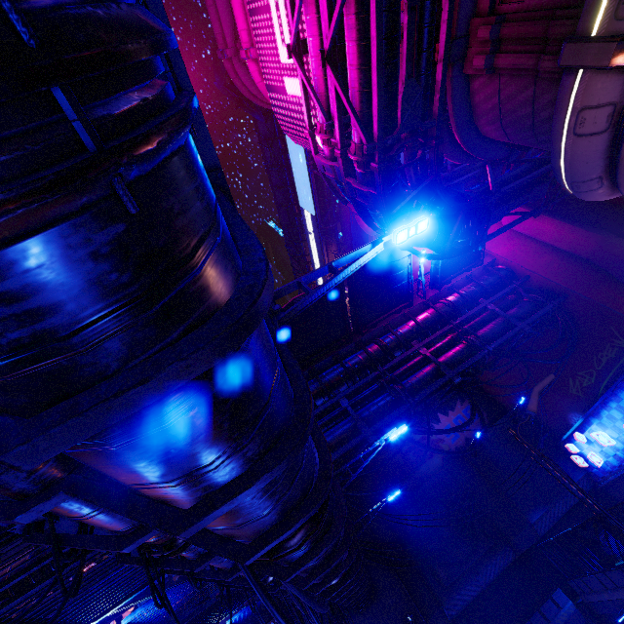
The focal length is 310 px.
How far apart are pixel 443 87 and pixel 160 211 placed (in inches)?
403

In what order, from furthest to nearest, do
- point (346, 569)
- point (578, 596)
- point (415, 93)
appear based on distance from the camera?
point (578, 596) > point (415, 93) > point (346, 569)

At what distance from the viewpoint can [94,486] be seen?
2.64 metres

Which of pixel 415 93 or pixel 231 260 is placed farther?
pixel 415 93

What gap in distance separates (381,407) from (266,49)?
17.7m

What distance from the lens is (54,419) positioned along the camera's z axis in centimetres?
131

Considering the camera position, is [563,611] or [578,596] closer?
[563,611]

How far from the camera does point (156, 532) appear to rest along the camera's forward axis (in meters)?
3.77

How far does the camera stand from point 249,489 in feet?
8.01

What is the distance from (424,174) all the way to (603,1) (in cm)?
530

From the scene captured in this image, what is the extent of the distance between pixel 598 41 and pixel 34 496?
10586mm

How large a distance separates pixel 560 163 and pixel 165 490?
34.5 feet

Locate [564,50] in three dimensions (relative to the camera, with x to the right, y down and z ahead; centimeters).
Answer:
(505, -524, 625)

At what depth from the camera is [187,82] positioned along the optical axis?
2381mm

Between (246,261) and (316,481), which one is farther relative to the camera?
(316,481)

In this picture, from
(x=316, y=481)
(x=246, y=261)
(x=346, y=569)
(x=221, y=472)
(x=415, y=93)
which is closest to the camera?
(x=246, y=261)

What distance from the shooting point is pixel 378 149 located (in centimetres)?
868

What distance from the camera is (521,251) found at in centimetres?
1972

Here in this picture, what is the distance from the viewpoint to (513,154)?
39.9 ft

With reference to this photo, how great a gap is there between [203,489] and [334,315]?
13718mm

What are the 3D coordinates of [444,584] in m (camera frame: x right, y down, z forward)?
(7.91, 16.32, 18.69)

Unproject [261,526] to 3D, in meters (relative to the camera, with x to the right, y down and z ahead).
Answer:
(-0.56, 2.39, 3.46)

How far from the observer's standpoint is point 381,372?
15.6m
